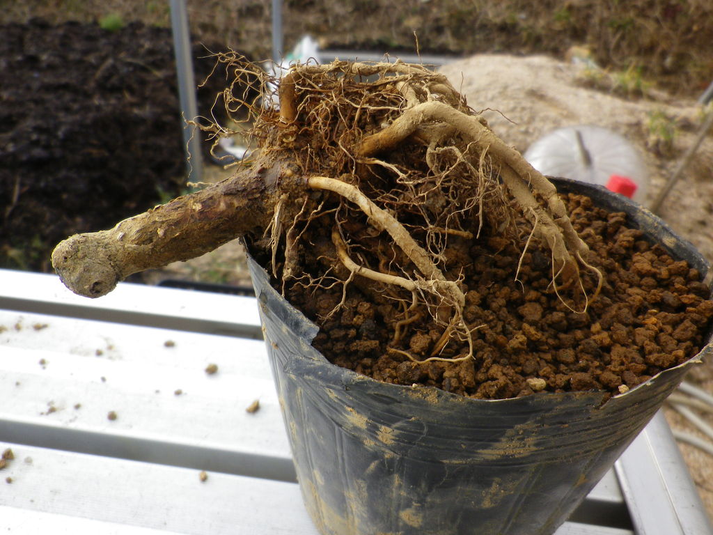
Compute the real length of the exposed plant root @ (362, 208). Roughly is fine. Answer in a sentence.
The estimated length of the exposed plant root @ (362, 208) is 8 inches.

